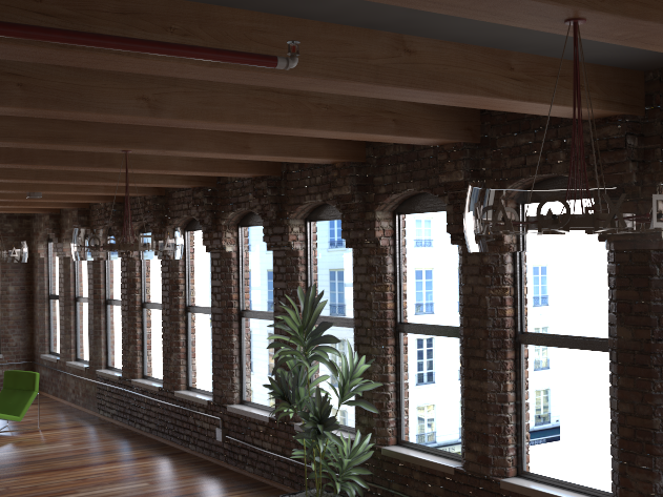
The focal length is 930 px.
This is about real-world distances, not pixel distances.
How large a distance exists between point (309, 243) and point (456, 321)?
7.52ft

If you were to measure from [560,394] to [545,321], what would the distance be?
524 mm

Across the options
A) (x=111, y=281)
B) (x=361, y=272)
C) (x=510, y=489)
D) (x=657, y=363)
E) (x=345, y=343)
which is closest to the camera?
(x=657, y=363)

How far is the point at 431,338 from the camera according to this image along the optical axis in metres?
7.59

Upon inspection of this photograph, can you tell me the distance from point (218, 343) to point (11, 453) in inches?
121

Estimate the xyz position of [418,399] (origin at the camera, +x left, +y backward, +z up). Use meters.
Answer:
(-0.73, -7.73, -1.26)

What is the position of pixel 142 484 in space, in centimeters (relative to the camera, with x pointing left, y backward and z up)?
(194, -963, -243)

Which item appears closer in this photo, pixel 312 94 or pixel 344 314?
pixel 312 94

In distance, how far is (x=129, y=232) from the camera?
21.6 ft

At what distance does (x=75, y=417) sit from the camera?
13931mm

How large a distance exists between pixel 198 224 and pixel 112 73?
6132 millimetres

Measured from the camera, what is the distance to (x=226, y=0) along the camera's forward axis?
393 centimetres

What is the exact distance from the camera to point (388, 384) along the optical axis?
7.94 metres

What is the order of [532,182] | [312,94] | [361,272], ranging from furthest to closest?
[361,272], [312,94], [532,182]

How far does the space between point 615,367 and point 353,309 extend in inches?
118

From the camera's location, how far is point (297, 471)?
9.07m

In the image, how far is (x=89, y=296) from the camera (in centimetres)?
1432

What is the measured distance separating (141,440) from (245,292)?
2.95 meters

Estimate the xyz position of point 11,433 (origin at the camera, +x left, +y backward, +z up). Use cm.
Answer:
(434, -1275, -251)

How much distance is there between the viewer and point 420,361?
7.71 meters

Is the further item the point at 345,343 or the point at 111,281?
the point at 111,281

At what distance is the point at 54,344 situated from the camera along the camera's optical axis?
54.0ft

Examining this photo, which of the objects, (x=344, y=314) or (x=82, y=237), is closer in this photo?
(x=82, y=237)
